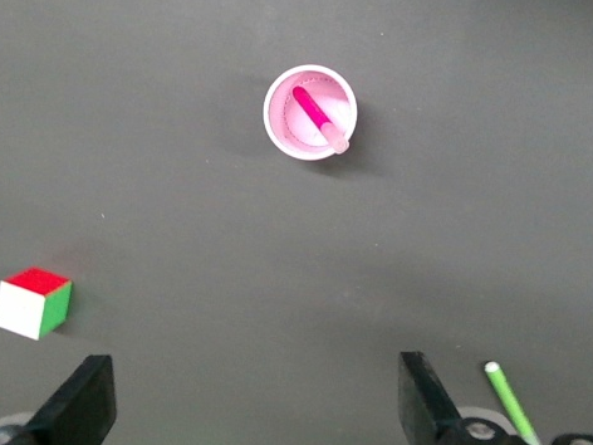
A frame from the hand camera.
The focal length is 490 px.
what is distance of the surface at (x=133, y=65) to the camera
57.3 cm
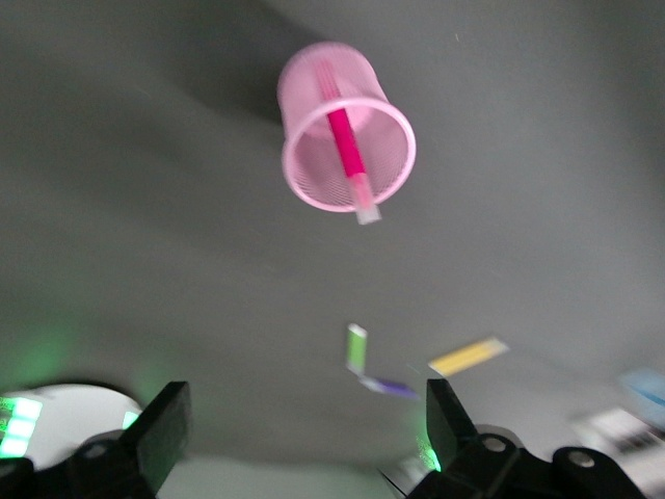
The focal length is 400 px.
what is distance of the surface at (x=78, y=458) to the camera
10.3 cm
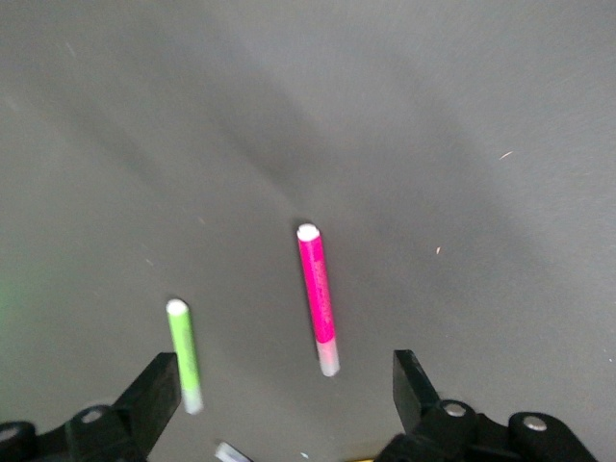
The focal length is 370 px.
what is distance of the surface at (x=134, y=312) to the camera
33.9 cm
